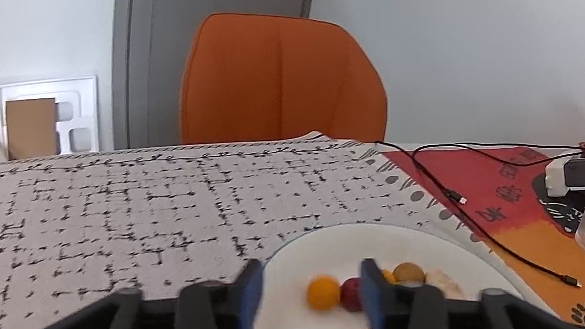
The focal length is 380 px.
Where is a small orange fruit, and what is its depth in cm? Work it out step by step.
Position in the image: (323, 289)
Edges: (323, 275), (323, 310)
Apparent size = 310 − 275 = 35 px
Actual size ≈ 2.5 cm
Distance = focal length × actual size / apparent size = 380 × 2.5 / 35 = 27.1 cm
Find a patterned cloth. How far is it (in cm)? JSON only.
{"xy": [12, 245], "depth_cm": 24.8}
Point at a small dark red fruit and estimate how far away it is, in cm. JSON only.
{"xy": [349, 291], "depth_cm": 26.3}
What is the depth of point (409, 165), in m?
0.535
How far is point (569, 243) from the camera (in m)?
0.425
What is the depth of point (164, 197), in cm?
35.8
